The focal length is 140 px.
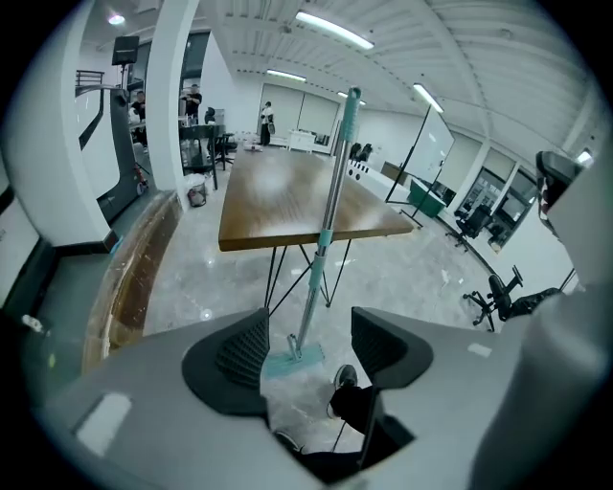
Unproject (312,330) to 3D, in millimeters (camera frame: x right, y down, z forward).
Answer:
(24, 553, 791)

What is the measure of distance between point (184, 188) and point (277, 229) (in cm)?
158.8

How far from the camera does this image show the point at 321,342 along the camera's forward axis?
749 mm

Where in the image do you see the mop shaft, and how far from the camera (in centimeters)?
(329,215), 27.1 centimeters

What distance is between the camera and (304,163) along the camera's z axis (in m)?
0.76

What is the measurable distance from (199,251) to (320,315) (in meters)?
1.05

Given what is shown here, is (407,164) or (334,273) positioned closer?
(334,273)

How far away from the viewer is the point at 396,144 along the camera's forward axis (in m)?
3.90

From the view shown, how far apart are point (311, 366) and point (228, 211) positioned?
849 millimetres

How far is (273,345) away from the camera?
2.235ft

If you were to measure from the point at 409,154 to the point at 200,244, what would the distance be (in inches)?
91.40

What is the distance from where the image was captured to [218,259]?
1.00m

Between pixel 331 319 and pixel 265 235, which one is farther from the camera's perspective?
pixel 331 319

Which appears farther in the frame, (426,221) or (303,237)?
(426,221)

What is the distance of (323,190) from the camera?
19.18 inches

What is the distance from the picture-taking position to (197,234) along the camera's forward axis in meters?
1.13

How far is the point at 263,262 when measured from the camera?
1.09 m

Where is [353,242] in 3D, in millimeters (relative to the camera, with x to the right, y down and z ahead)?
(499, 29, 1551)
